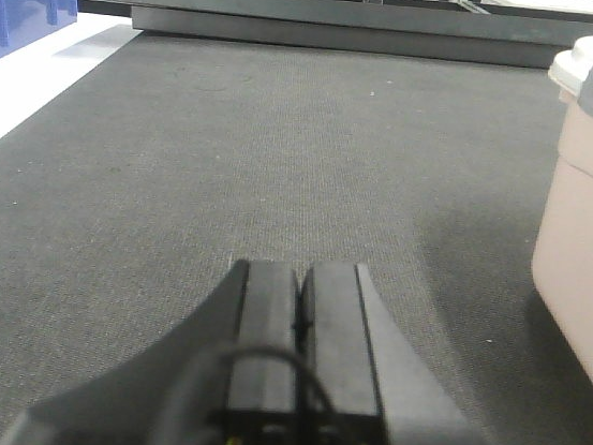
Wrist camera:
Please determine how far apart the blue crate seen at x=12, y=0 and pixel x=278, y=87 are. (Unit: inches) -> Somewhere around 15.5 inches.
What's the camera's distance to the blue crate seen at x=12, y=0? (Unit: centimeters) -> It's 71.7 centimeters away.
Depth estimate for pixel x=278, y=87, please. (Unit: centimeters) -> Its depth is about 69.9 centimeters.
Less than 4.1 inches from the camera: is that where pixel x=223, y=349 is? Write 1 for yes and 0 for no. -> 1
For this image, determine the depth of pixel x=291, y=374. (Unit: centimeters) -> That's 7.9 centimeters.
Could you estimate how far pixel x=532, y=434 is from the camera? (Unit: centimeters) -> Roughly 25.5 centimeters.
